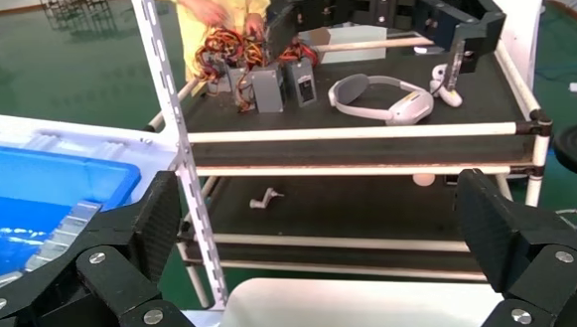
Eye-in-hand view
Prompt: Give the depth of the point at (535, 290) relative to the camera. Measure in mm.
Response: 92 mm

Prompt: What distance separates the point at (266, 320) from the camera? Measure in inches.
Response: 29.4 in

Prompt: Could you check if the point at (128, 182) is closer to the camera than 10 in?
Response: No

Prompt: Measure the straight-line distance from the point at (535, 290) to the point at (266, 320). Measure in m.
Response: 0.706 m

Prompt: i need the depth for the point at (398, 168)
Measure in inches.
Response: 43.5 in

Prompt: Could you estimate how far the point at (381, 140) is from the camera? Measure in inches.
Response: 43.8 in

